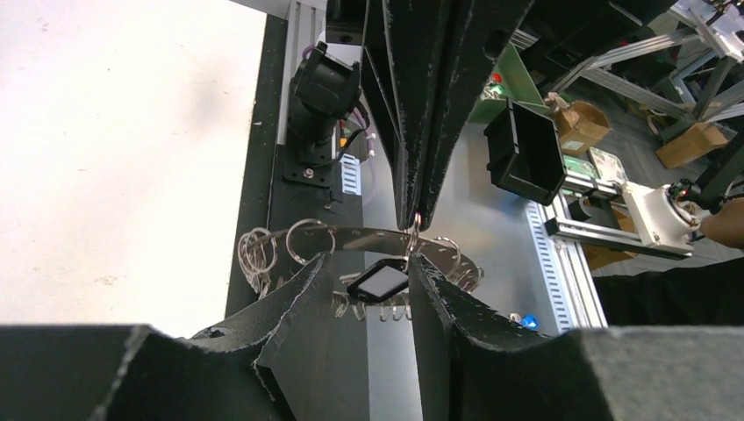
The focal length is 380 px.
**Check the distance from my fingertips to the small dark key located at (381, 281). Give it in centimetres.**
The gap is 2.3 cm.

